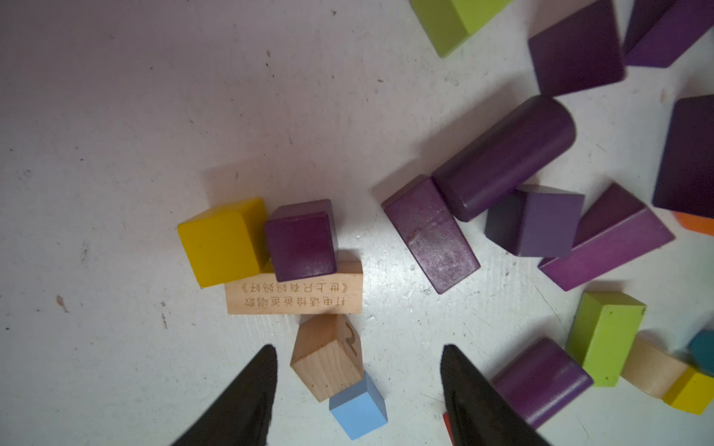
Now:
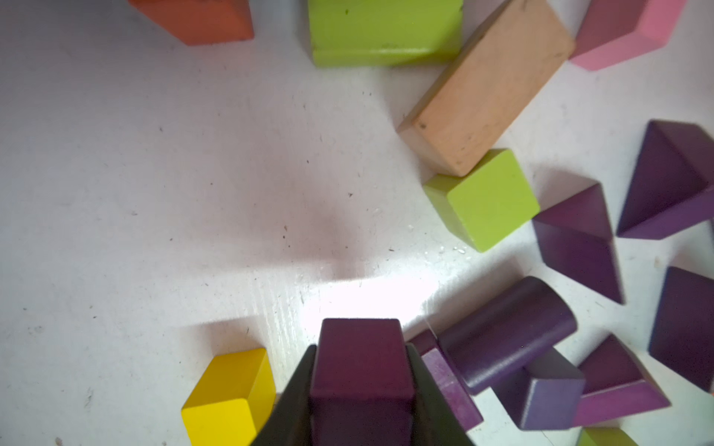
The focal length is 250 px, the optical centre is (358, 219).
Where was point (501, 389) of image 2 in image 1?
[498, 226]
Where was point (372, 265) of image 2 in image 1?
[361, 99]
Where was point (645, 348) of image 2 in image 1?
[649, 199]
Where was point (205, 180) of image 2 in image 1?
out of view
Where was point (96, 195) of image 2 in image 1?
[70, 14]
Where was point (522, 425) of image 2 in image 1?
[519, 251]
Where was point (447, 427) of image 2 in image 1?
on the gripper
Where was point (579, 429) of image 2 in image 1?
[581, 291]
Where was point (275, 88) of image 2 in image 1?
out of view
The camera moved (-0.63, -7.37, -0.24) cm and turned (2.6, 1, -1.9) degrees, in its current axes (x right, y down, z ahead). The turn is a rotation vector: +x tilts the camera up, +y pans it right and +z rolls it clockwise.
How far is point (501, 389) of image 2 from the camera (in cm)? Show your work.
Same point in image 1: (498, 226)
Lens distortion: small, but non-square pixels can throw off triangulation
Estimated depth ≈ 13.9 cm
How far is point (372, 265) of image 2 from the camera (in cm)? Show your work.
Same point in image 1: (361, 99)
Lens distortion: small, but non-square pixels can throw off triangulation
Estimated depth ≈ 13.1 cm
